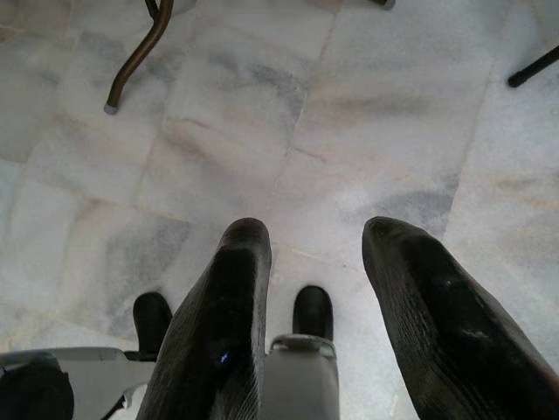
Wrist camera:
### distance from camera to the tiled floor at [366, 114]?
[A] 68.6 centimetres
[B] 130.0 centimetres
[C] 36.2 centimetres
A

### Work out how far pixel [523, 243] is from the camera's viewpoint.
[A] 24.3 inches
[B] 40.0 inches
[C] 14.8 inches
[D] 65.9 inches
A

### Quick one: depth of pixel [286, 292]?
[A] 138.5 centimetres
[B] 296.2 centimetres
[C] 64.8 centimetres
C

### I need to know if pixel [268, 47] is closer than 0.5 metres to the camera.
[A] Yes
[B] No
B

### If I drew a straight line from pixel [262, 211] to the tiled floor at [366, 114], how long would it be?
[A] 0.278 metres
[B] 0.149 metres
A

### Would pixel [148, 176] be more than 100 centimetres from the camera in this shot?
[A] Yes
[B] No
B

